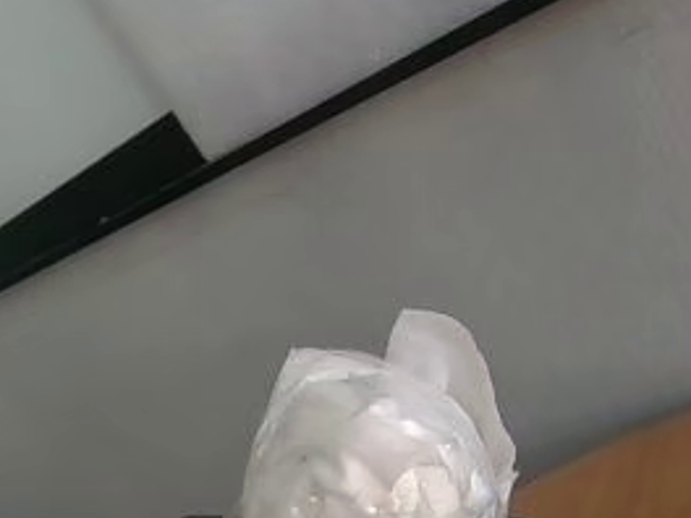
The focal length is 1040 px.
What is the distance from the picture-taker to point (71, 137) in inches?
33.59

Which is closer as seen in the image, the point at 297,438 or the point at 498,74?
the point at 297,438

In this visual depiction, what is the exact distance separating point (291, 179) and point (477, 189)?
5.89 inches

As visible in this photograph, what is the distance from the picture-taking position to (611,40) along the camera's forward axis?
51.5 centimetres

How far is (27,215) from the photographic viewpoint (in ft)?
3.21

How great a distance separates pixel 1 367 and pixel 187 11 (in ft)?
2.47

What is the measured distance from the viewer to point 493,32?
1.711 feet

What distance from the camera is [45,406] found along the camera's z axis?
124.7 cm

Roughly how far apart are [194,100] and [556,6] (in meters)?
0.27

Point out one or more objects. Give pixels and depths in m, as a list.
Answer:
- bag [378,487]: 0.150 m

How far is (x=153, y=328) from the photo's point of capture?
0.96 m

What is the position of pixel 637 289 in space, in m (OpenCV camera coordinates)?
(0.164, 0.017, 0.594)

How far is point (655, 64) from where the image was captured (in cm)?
50.9

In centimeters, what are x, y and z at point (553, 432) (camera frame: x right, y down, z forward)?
(14.0, 11.8, 70.8)

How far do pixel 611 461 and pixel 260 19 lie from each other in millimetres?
327

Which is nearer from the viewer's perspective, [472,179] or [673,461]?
[673,461]

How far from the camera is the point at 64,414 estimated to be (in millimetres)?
1228

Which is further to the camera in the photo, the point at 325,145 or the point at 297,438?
the point at 325,145
